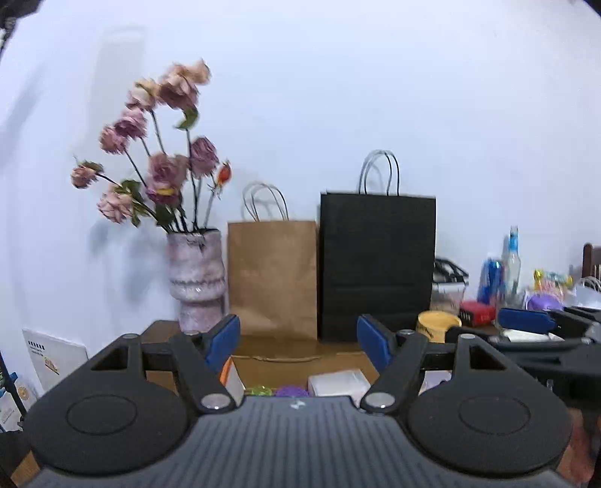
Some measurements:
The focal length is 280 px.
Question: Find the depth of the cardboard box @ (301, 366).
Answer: Approx. 16.2 inches

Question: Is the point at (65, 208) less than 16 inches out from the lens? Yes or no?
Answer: No

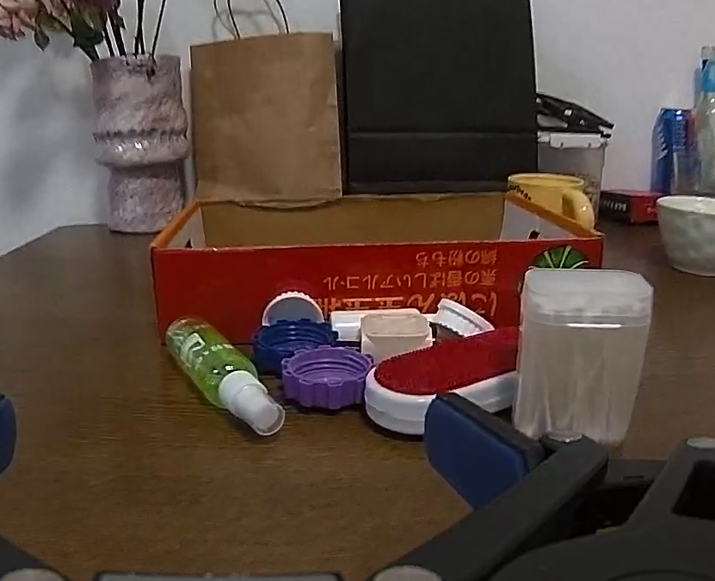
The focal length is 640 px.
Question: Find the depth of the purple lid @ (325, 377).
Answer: Approx. 13.8 inches

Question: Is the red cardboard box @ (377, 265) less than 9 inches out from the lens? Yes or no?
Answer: No

